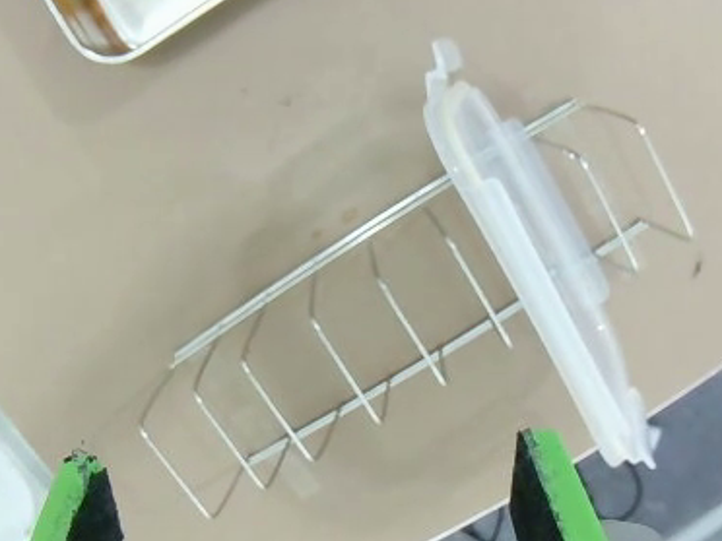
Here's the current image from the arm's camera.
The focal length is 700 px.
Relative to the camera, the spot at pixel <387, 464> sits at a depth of 46.1 centimetres.
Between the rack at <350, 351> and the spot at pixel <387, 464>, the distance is 8.4 centimetres.
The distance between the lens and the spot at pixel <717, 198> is 41.7 centimetres.
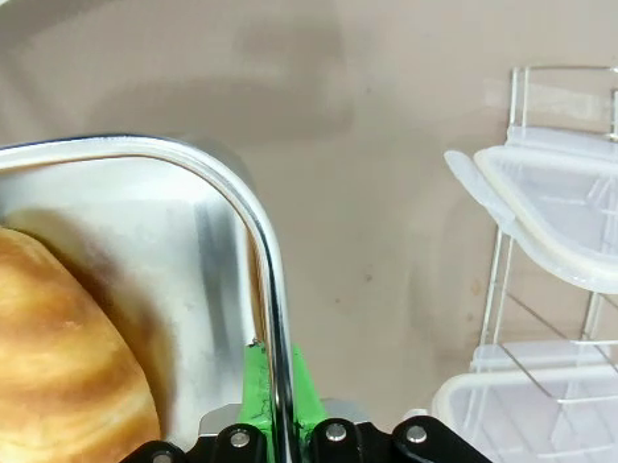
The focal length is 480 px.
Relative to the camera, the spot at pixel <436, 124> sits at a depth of 29.8 centimetres.
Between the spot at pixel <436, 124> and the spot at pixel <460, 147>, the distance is 2.2 centimetres.
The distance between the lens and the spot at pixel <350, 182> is 30.7 centimetres.
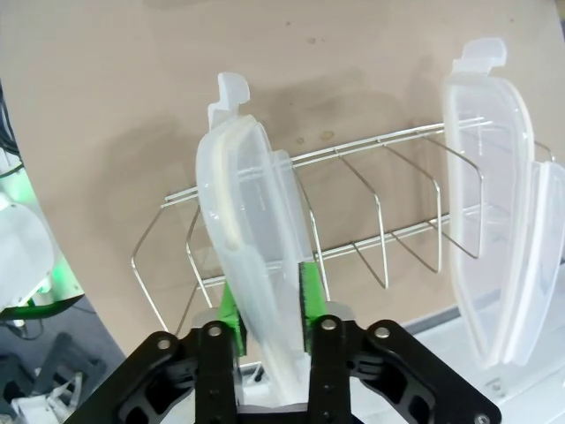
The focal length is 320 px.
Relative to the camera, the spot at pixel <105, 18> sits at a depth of 20.3 centimetres.
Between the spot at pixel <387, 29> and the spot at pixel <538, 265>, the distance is 20.9 centimetres.
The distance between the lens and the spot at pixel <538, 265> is 11.8 centimetres.
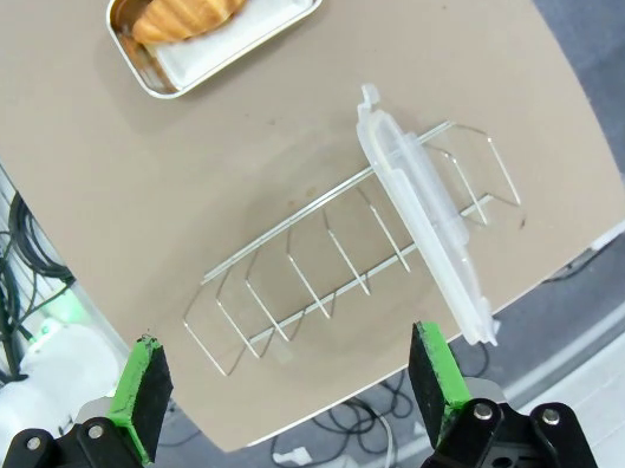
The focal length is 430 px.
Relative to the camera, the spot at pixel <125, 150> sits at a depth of 42.0 centimetres.
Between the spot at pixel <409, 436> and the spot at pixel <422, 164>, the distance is 145.6 centimetres.
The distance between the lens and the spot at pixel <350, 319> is 45.6 centimetres.
